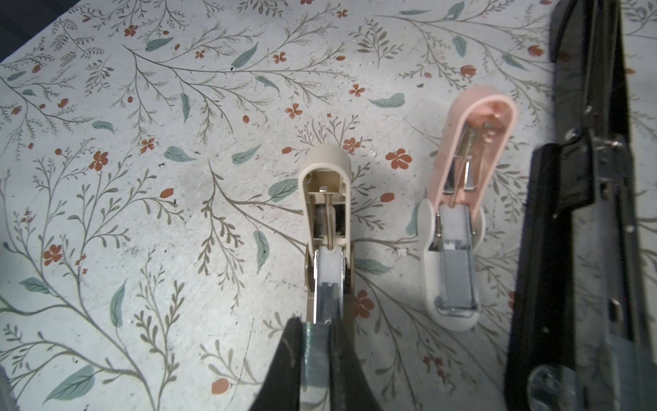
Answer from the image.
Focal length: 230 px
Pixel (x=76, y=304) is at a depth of six inches.
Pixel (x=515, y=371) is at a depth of four inches.
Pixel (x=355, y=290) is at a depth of six inches.
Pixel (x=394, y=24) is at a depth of eight inches.
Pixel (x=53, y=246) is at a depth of seven inches.
